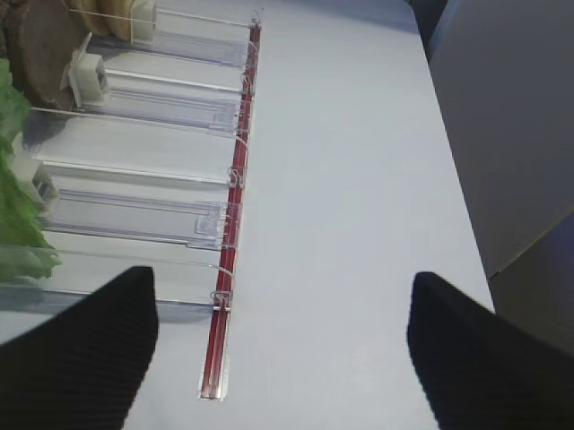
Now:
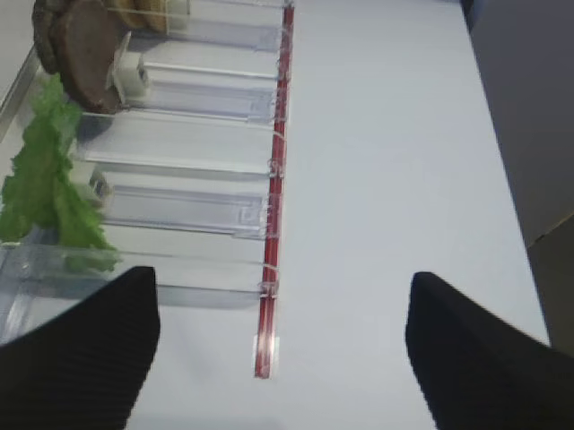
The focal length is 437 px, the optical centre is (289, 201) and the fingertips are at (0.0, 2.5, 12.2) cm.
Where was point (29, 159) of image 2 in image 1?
out of view
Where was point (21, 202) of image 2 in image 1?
out of view
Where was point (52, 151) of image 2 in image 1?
out of view
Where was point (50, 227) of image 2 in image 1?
out of view
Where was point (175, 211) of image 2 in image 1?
[125, 218]
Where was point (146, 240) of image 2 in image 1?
[91, 247]
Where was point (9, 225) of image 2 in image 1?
out of view
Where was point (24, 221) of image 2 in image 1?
out of view
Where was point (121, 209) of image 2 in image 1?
[66, 214]
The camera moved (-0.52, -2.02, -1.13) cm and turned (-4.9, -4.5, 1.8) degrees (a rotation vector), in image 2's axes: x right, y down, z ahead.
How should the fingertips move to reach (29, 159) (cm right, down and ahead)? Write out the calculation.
Same point in image 1: out of view, so can't triangulate
Depth by eye ≈ 26.1 cm
Right of the camera = (x − centre x) × depth / focal length = (29 − 289) × 26.1 / 437 = -15.5 cm
Down from the camera = (y − centre y) × depth / focal length = (159 − 201) × 26.1 / 437 = -2.5 cm
From the fingertips = (right, down, depth) − fingertips = (-15.5, -2.5, 26.1) − (0.0, 2.5, 12.2) = (-15.5, -5.0, 13.9) cm
Would the fingertips close on that exact spot? no
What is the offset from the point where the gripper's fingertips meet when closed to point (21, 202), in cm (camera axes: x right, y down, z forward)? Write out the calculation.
Same point in image 1: out of view, so can't triangulate
Depth by eye ≈ 26.4 cm
Right of the camera ≈ -16.0 cm
Down from the camera ≈ 0.0 cm
From the fingertips = (right, down, depth) − fingertips = (-16.0, 0.0, 26.4) − (0.0, 2.5, 12.2) = (-16.0, -2.5, 14.2) cm
Would the fingertips close on that exact spot? no
